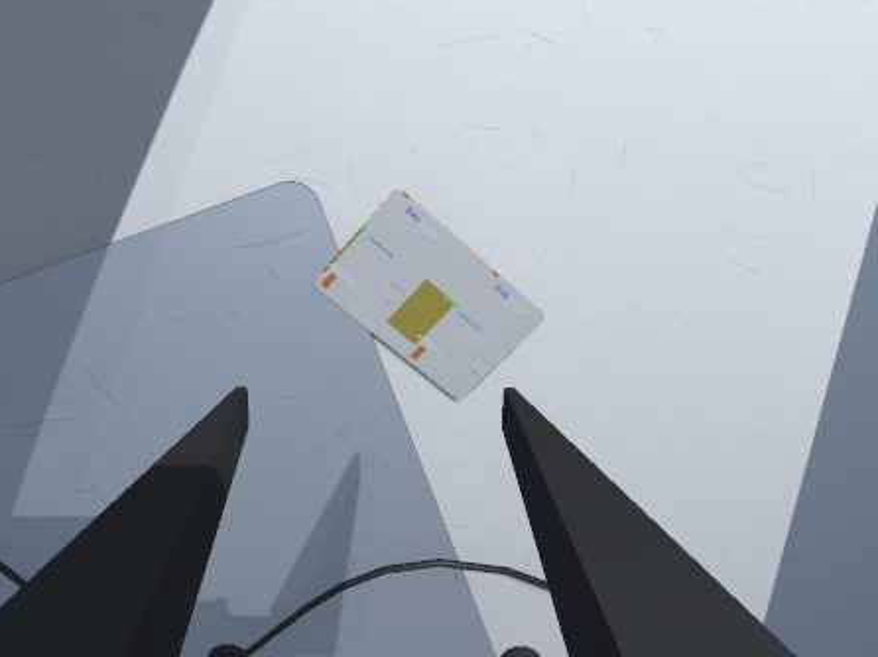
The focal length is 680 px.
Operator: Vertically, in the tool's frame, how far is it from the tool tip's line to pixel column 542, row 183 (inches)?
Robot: up 1.3 in
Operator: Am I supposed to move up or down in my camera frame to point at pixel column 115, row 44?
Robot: up
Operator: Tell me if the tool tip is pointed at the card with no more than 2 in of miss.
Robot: yes
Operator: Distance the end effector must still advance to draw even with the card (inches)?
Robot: 4.5 in
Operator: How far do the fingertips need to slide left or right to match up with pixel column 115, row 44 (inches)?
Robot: left 3.8 in
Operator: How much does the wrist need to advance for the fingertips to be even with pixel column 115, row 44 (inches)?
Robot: 4.5 in
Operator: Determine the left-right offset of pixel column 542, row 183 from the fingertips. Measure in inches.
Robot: right 2.6 in
